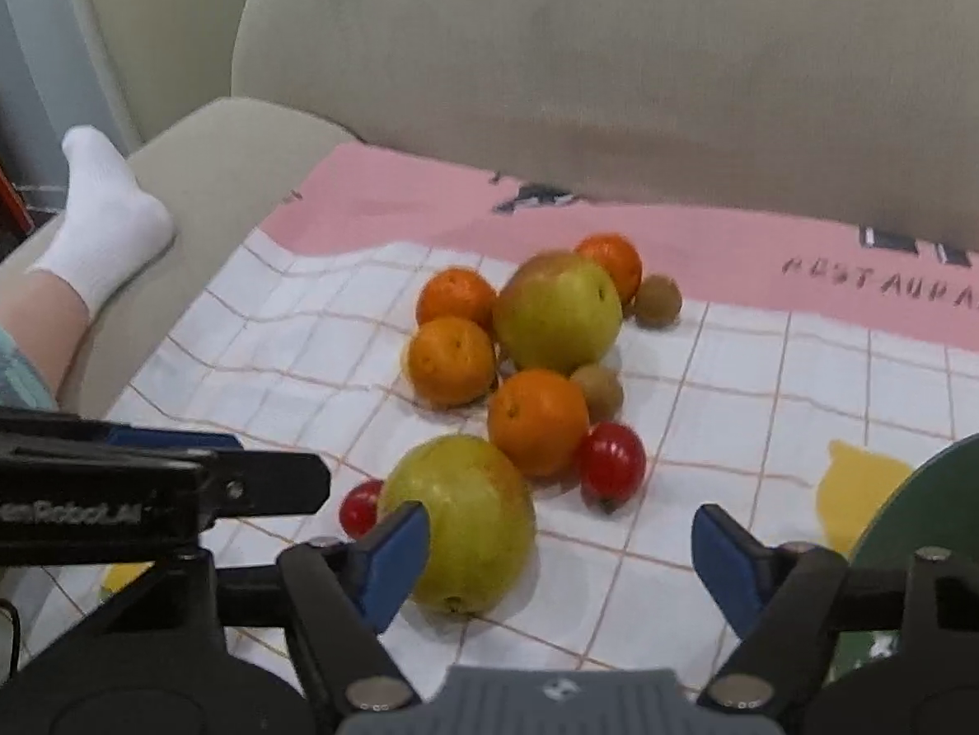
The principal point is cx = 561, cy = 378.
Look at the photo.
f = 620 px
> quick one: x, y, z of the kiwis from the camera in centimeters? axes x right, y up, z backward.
(5.2, 3.5, -34.0)
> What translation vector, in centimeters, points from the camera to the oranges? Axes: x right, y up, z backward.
(-5.6, 0.2, -30.3)
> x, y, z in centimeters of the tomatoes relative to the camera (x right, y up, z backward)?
(2.1, -4.0, -25.7)
